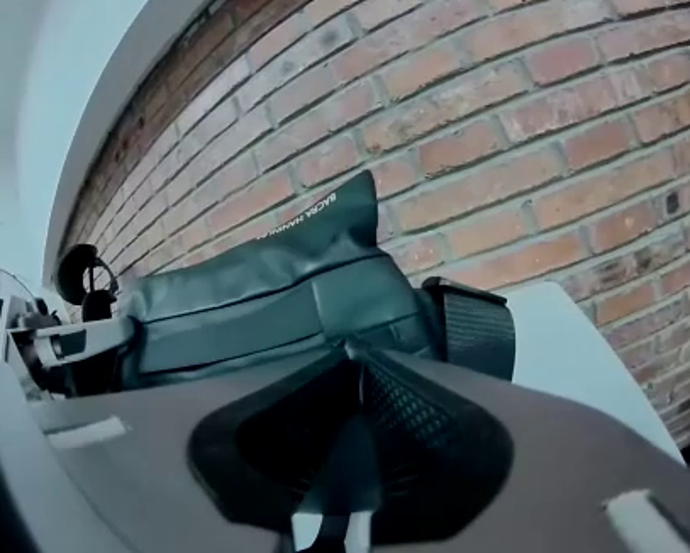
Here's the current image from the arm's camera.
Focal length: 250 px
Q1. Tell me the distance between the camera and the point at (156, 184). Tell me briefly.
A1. 521 mm, roughly.

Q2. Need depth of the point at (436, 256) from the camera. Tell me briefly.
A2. Depth: 339 mm.

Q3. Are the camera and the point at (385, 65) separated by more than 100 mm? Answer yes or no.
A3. yes

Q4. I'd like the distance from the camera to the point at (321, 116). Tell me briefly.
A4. Looks like 324 mm.

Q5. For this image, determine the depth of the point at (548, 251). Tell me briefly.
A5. That's 278 mm.

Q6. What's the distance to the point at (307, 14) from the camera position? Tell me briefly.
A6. Close to 266 mm.

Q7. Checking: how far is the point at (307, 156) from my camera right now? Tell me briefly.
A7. Maybe 356 mm.

